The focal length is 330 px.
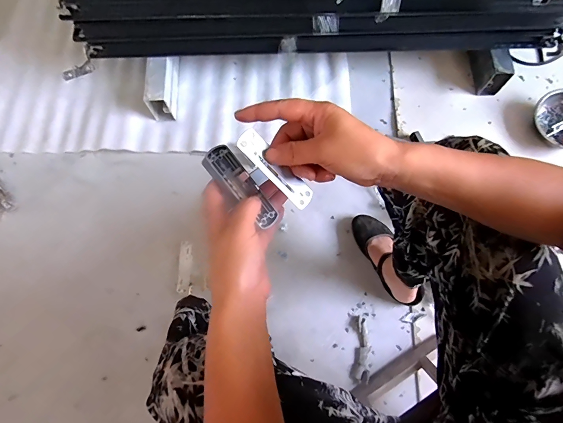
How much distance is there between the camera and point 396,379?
0.751 meters

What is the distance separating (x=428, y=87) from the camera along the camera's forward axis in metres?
1.023

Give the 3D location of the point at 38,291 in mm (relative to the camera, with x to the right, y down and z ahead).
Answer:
(-580, 193, 826)

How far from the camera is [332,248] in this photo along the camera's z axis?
34.53 inches

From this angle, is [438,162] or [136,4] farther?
[136,4]

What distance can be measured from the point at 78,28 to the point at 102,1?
11.7cm

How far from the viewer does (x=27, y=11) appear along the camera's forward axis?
96.2cm

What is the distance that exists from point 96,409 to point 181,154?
2.138ft

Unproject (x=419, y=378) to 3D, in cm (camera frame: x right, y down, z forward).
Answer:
(32.5, 38.9, 76.3)

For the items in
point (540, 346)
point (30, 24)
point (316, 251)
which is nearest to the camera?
point (540, 346)

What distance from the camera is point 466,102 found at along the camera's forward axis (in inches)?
39.50

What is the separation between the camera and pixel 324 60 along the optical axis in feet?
3.414

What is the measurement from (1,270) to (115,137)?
1.399 ft

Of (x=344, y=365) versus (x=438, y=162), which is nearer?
(x=438, y=162)

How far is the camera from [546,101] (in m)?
0.956

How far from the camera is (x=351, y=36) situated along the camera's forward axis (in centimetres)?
90.6

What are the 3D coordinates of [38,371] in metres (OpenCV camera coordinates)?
(-0.554, 0.366, 0.789)

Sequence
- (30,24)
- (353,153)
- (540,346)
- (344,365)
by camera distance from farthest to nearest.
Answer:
(30,24) → (344,365) → (540,346) → (353,153)

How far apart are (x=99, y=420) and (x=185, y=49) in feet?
3.117

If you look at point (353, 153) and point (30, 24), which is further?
point (30, 24)

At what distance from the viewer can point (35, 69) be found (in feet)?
3.334

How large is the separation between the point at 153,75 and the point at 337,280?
742 mm

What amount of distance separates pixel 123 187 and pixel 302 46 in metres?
0.635
